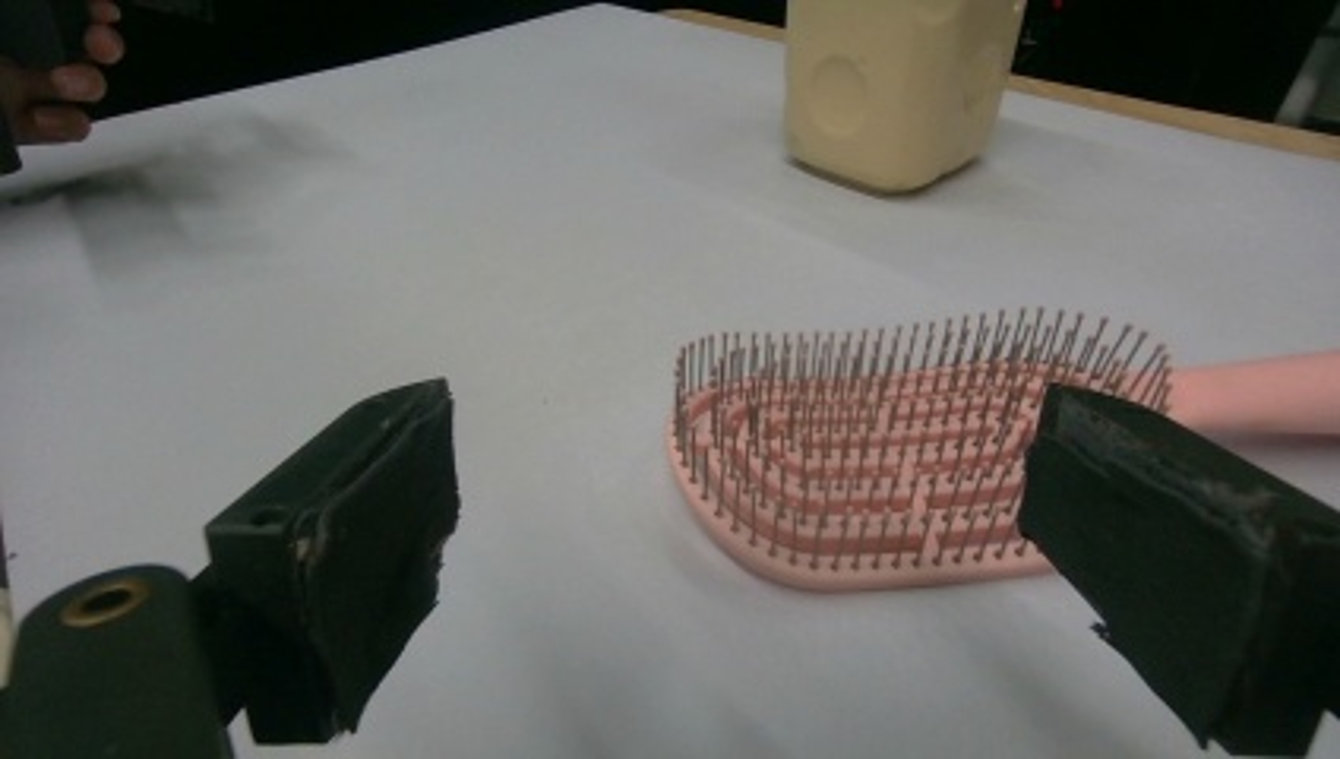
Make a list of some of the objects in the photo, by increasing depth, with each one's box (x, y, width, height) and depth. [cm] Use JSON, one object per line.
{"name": "pink hair brush", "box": [667, 310, 673, 281], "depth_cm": 18.1}
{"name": "yellow plastic container", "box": [784, 0, 240, 193], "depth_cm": 28.5}

